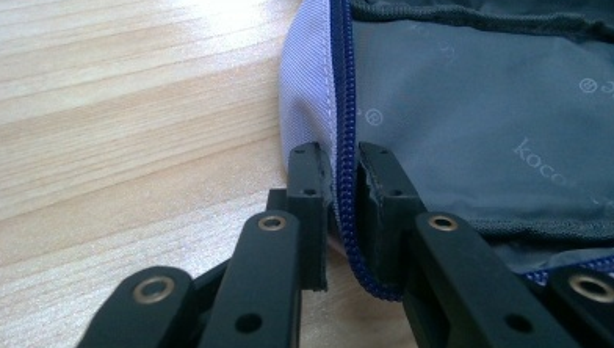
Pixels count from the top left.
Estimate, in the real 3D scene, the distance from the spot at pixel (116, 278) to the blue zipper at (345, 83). Approximately 8.5 cm
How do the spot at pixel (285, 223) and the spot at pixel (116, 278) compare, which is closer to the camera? The spot at pixel (285, 223)
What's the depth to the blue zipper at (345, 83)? Approximately 8.4 cm
